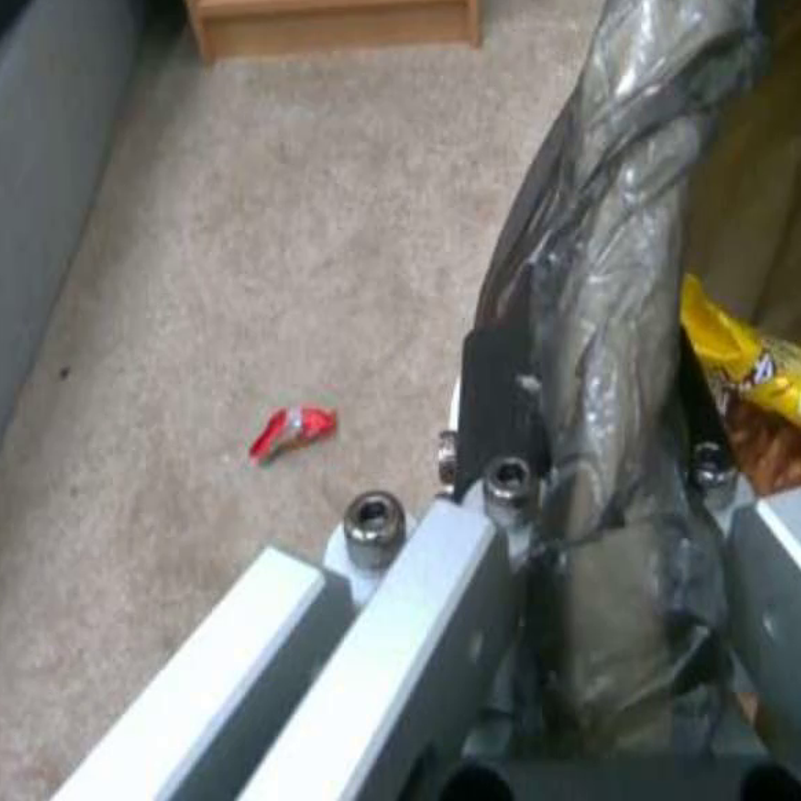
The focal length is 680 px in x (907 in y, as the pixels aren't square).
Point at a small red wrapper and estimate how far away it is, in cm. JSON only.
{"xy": [292, 431], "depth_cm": 60.4}
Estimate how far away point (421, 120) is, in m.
0.861
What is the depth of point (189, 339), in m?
0.674
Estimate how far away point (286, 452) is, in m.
0.602
